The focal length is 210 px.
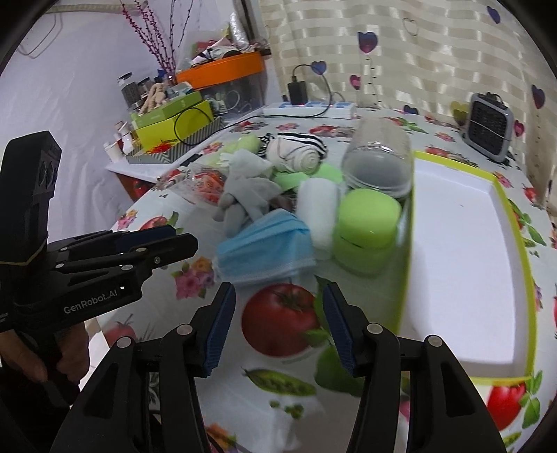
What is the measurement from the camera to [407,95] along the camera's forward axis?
410 millimetres

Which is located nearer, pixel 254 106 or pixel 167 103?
pixel 167 103

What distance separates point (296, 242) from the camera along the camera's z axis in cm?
18.1

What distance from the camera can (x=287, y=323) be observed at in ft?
0.54

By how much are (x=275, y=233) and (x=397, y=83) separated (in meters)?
0.56

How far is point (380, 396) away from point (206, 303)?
0.587ft

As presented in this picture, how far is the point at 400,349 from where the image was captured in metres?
0.07

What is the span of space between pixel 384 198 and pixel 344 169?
5.9cm

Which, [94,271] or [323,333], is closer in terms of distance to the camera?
[94,271]

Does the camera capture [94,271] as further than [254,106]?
No

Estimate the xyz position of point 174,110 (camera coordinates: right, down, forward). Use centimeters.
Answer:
(-28.6, -34.4, 47.6)

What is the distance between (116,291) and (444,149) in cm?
50.4

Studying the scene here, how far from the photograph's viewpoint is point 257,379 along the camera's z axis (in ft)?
0.45

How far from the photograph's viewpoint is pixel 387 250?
0.492 feet

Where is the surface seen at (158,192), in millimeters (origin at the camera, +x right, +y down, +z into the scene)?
(-237, -82, 375)

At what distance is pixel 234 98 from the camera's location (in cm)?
58.9

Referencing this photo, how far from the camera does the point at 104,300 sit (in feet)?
0.25
